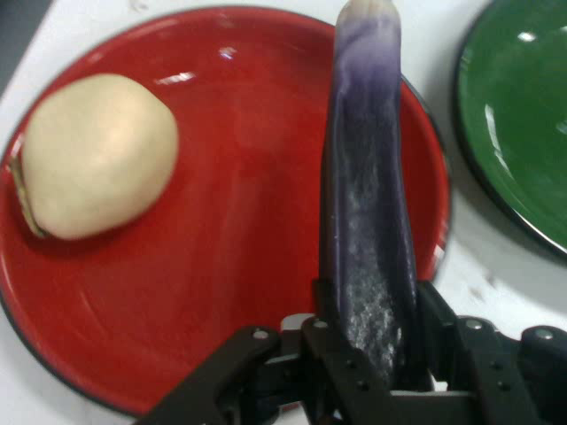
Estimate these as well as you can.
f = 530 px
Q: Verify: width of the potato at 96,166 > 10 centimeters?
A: No.
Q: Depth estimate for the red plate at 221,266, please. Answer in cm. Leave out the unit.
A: 29.9
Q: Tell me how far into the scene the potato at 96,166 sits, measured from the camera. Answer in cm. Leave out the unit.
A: 26.0
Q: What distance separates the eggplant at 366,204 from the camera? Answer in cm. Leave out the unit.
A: 18.7
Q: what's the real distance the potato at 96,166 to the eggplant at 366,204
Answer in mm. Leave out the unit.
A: 141
